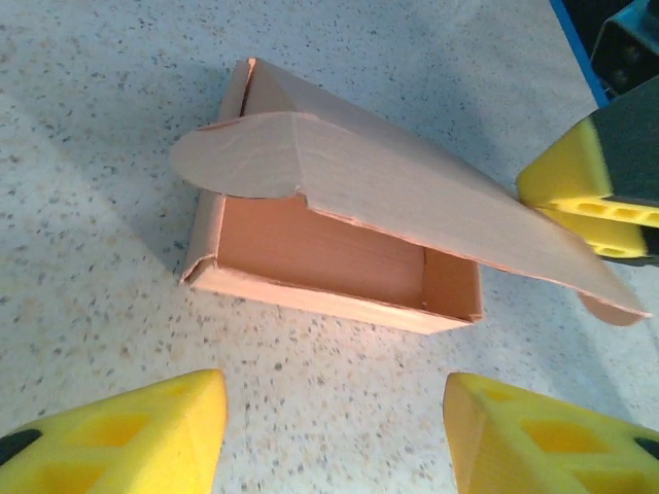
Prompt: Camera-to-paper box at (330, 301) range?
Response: 187 millimeters.

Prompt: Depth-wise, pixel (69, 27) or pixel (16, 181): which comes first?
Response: The closer one is pixel (16, 181).

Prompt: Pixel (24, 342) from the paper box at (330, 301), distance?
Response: My estimate is 120 millimeters.

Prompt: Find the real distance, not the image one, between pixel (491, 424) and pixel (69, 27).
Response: They're about 242 millimeters apart.

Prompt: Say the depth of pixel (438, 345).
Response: 251 millimeters from the camera.

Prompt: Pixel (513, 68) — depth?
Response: It's about 441 millimeters away.

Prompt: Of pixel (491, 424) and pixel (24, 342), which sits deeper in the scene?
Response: It would be pixel (24, 342).

